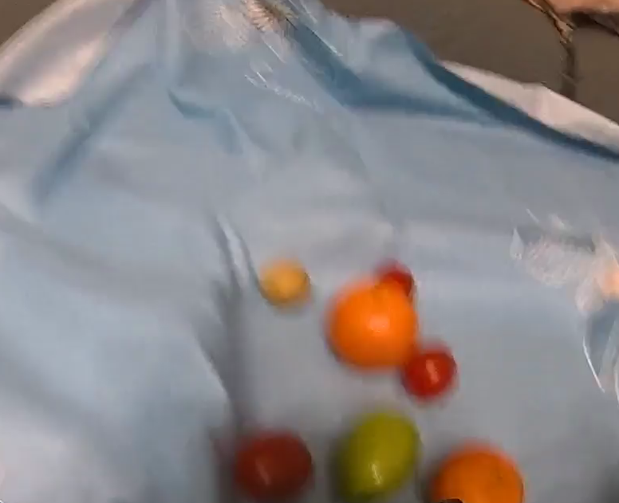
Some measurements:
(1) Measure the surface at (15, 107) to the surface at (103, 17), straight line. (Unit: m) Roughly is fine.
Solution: Somewhere around 0.15 m.
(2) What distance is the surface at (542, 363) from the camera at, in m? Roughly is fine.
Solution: Looks like 0.29 m.
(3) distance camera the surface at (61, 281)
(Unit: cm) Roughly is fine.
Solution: Estimated at 24 cm.
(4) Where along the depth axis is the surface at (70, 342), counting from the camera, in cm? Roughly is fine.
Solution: Roughly 23 cm from the viewpoint.
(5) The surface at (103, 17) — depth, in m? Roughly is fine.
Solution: 0.47 m, roughly.
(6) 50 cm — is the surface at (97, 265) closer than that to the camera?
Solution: yep
